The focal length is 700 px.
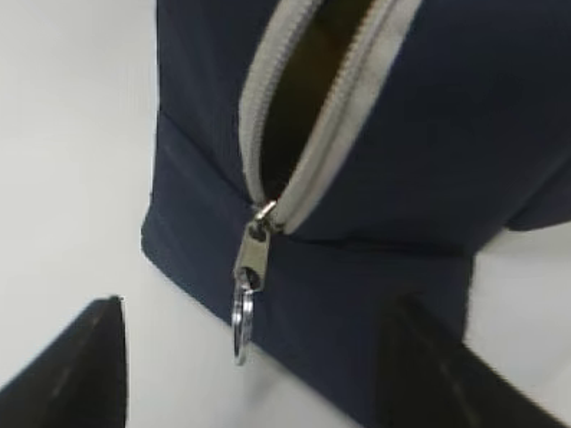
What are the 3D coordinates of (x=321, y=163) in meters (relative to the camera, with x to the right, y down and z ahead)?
(0.008, -0.011, 0.154)

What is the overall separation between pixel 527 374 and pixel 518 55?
0.588 feet

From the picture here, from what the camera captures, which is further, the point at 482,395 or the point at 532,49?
the point at 532,49

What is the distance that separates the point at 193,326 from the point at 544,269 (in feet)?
0.500

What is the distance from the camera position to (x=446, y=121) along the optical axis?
140 millimetres

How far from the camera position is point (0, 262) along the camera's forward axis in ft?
0.929

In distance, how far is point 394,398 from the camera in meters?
0.110

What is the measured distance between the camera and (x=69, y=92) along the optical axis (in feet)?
1.156

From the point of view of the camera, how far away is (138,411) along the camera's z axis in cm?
24.9

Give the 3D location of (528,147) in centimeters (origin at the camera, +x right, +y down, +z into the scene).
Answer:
(4.9, -1.4, 14.5)

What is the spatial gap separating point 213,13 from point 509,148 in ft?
0.222

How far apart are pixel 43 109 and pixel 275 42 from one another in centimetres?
23.3

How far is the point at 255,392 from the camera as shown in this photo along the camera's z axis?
0.848ft

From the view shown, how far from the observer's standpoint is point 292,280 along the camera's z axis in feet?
0.664

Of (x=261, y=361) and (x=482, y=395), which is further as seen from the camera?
(x=261, y=361)

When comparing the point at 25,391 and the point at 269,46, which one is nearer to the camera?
the point at 25,391

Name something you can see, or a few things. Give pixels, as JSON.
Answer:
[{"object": "open zipper", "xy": [328, 55]}]

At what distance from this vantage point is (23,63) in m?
0.362
